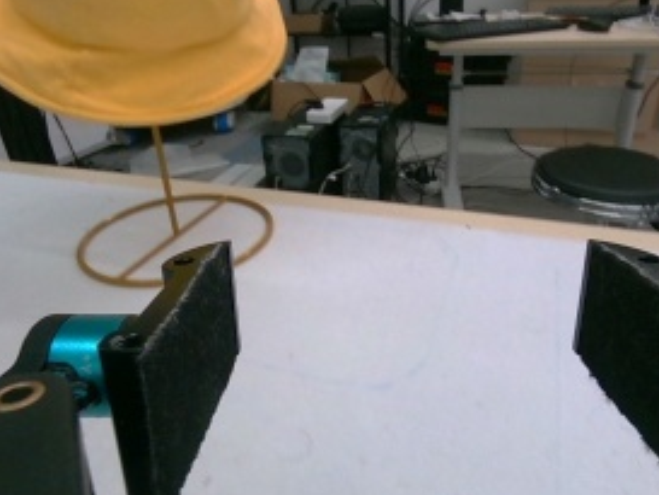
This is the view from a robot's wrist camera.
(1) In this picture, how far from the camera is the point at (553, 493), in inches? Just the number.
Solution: 8.5
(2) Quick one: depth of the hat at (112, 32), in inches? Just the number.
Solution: 11.4
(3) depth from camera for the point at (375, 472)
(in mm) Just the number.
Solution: 233
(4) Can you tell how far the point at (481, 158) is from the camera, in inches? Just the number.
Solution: 95.0
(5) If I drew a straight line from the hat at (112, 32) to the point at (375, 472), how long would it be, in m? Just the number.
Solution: 0.263
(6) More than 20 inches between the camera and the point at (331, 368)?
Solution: no
